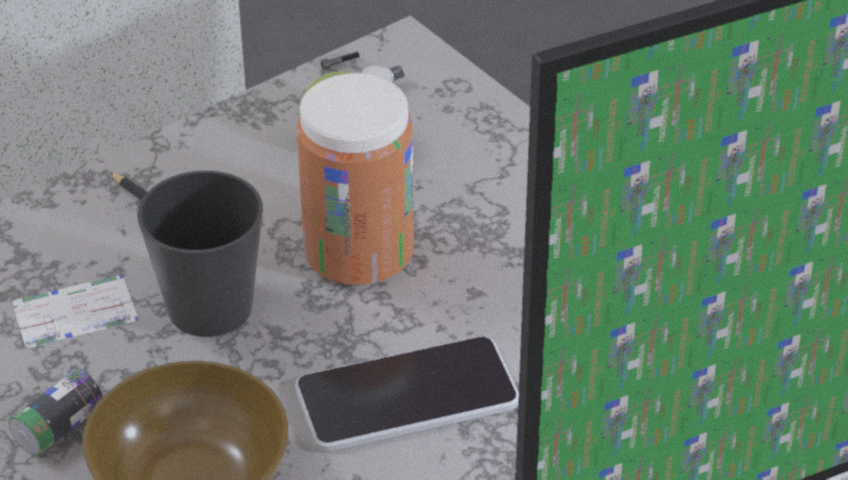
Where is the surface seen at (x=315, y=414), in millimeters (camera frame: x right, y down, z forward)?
(-77, 124, 1434)

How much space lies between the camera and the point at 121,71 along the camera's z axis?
6.757 ft

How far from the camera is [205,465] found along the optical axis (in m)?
1.40

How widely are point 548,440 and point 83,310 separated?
571mm

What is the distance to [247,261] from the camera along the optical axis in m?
1.46

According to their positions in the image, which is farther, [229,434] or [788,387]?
[229,434]

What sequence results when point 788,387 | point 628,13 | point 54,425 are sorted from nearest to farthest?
1. point 788,387
2. point 54,425
3. point 628,13

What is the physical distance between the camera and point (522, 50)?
131.07 inches

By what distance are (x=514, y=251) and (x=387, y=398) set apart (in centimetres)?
19.2

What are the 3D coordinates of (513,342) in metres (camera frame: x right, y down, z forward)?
(0.067, 0.076, 1.499)

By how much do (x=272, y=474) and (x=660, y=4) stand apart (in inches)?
87.06

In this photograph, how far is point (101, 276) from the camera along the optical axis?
5.099ft

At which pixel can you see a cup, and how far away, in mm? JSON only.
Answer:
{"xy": [203, 222], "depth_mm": 1519}

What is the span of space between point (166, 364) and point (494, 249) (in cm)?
29.6

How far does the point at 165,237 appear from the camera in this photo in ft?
4.94

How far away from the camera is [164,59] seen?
208.8 cm

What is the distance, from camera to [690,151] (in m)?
0.96

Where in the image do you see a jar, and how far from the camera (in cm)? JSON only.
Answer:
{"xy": [356, 178], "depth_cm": 146.7}

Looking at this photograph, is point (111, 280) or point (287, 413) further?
point (111, 280)
